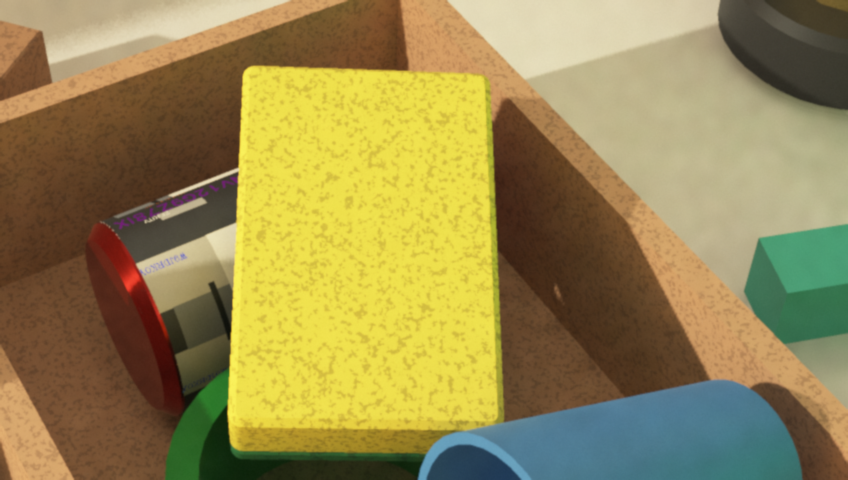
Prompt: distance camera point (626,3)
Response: ~0.659 m

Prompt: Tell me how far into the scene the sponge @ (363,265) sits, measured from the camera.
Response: ~0.426 m

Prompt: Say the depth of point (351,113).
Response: ~0.448 m

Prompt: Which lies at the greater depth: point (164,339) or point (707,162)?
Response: point (707,162)

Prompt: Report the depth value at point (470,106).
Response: ~0.452 m

